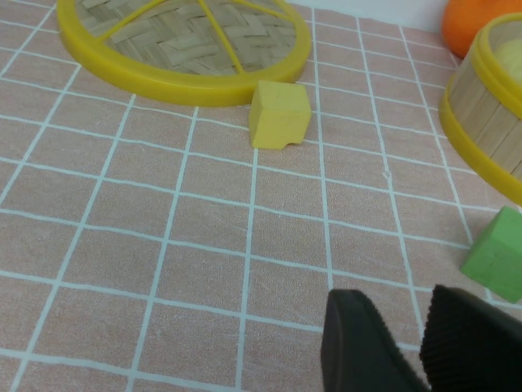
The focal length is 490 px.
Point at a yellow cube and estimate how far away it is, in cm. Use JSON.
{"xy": [281, 110], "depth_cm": 32.8}
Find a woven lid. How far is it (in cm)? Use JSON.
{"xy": [163, 33], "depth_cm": 38.4}
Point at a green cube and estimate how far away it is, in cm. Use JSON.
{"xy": [508, 264], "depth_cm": 27.9}
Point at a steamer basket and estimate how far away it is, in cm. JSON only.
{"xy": [496, 118], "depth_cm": 34.8}
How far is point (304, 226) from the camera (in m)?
0.303
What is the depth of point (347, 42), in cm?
48.3
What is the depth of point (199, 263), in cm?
26.9
